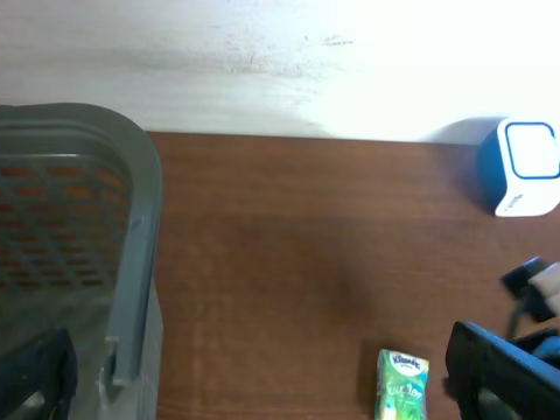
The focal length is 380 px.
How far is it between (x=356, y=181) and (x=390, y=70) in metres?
0.164

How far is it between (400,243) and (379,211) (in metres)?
0.055

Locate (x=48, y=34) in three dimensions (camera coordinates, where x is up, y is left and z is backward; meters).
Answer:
(0.226, 0.298, -0.471)

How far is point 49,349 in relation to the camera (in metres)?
0.082

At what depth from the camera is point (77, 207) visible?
11.92 inches

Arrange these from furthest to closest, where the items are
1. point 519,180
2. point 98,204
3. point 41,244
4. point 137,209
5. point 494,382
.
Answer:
1. point 519,180
2. point 41,244
3. point 98,204
4. point 137,209
5. point 494,382

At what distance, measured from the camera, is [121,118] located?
0.241 metres

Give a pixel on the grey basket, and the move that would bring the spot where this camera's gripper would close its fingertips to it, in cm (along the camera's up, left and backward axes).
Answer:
(18,233), offset (1.3, 23.1, -23.4)

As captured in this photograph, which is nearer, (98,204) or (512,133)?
(98,204)

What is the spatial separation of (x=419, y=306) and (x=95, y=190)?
40.4 centimetres

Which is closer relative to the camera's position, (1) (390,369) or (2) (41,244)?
(2) (41,244)

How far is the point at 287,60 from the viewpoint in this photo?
0.508 metres

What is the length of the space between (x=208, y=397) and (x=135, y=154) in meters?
0.304

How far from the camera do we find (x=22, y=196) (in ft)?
0.936

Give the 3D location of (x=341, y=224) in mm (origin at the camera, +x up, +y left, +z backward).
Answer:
(-21, -87, -546)

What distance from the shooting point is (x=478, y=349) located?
0.277 ft

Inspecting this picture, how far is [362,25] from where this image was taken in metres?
0.467

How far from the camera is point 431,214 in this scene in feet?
1.861
